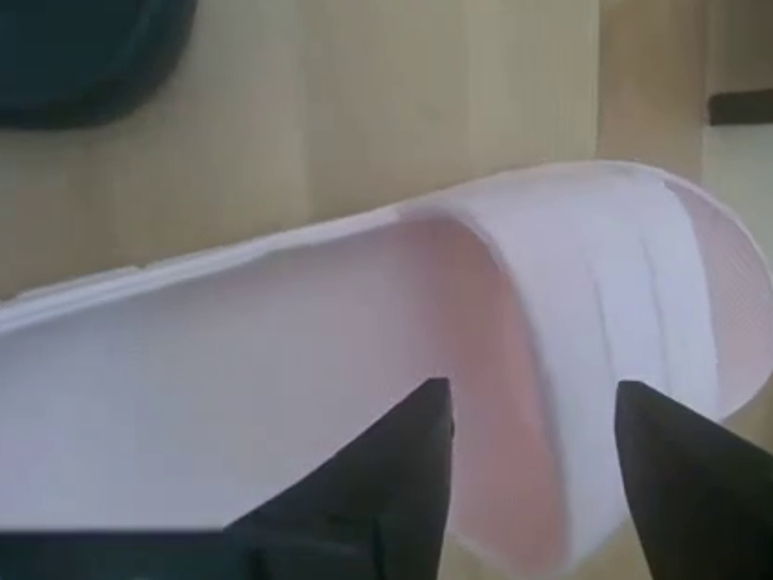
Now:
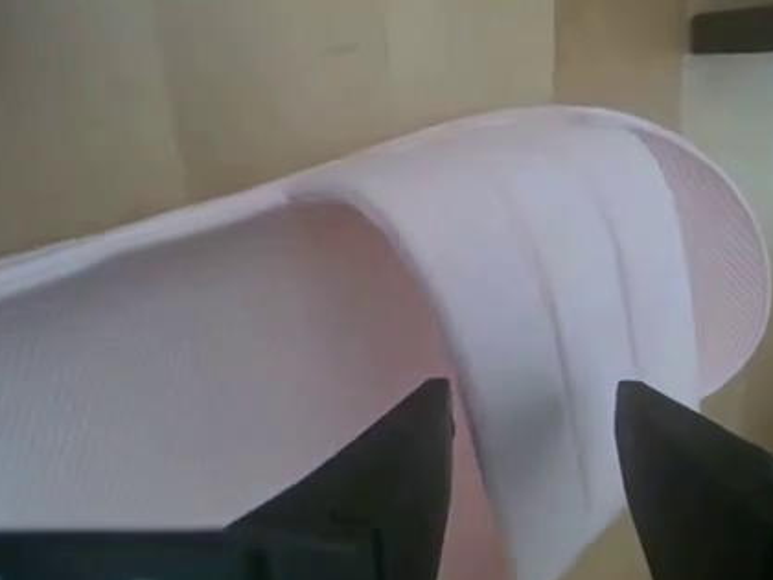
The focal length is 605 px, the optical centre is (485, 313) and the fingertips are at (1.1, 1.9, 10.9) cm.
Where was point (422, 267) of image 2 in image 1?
[514, 272]
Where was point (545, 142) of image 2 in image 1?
[595, 184]
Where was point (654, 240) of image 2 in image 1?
[681, 268]
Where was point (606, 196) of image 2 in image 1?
[643, 228]
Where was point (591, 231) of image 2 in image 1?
[631, 254]
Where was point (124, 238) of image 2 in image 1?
[274, 243]
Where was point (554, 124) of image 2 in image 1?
[606, 172]
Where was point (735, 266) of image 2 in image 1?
[749, 301]
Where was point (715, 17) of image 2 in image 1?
[727, 96]
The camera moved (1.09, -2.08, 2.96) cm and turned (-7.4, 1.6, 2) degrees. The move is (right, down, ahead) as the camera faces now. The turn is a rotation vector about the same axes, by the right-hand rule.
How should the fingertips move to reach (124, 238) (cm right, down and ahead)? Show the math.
In image 1: (274, 243)
Lens distortion: small
Corrected for the turn = (274, 243) rotated by (7.4, -1.6, -2) degrees = (246, 169)
Disparity in x = 246 - 124 = 122 px
Pixels from centre = 246 - 485 = -239 px
Depth = (focal length · move right - pixels from centre · move ahead) / disparity = (605 · 1.09 - (-239) · 2.96) / 122 = (659.45 - (-707.44)) / 122 = 1366.89 / 122 = 11.2 cm
Right of the camera = (x - centre x) · depth / focal length = (124 - 485) · 11.2 / 605 = -6.7 cm
Down from the camera = (y - centre y) · depth / focal length = (238 - 313) · 11.2 / 605 = -1.4 cm
From the fingertips = (right, down, depth) - fingertips = (-6.7, -1.4, 11.2) - (1.1, 1.9, 10.9) = (-7.8, -3.3, 0.3) cm
Between the fingers? no
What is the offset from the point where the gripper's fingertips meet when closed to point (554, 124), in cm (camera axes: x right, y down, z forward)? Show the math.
In image 1: (606, 172)
Lens distortion: small
Corrected for the turn = (606, 172) rotated by (7.4, -1.6, -2) degrees = (586, 83)
Disparity in y = 83 - 124 = -41 px
Pixels from centre = 83 - 313 = -230 px
Depth = (focal length · move down - pixels from centre · move ahead) / disparity = (605 · (-2.08) - (-230) · 2.96) / (-41) = (-1258.4 - (-680.8)) / (-41) = -577.6 / (-41) = 14.1 cm
Right of the camera = (x - centre x) · depth / focal length = (554 - 485) · 14.1 / 605 = 1.6 cm
Down from the camera = (y - centre y) · depth / focal length = (124 - 313) · 14.1 / 605 = -4.4 cm
From the fingertips = (right, down, depth) - fingertips = (1.6, -4.4, 14.1) - (1.1, 1.9, 10.9) = (0.5, -6.3, 3.2) cm
Between the fingers? no
